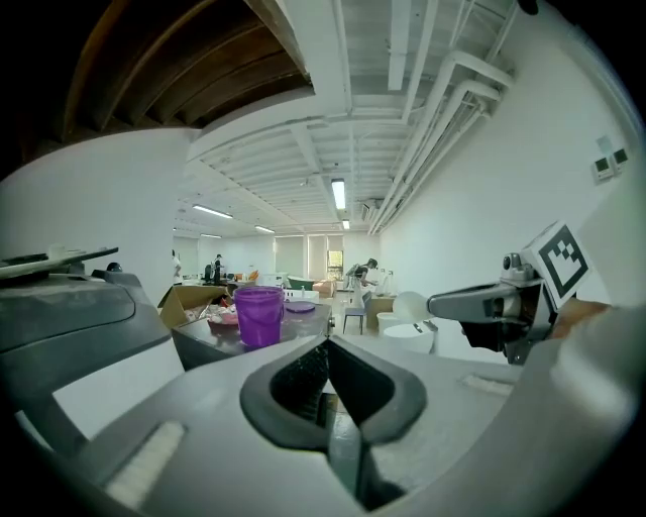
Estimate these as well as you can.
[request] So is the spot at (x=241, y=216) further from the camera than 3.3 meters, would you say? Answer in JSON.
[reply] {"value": true}
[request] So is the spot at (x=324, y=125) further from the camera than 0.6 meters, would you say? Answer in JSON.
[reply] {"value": true}
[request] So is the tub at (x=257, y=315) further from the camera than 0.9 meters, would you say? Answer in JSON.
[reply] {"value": false}
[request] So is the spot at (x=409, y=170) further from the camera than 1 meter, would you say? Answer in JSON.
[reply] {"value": true}
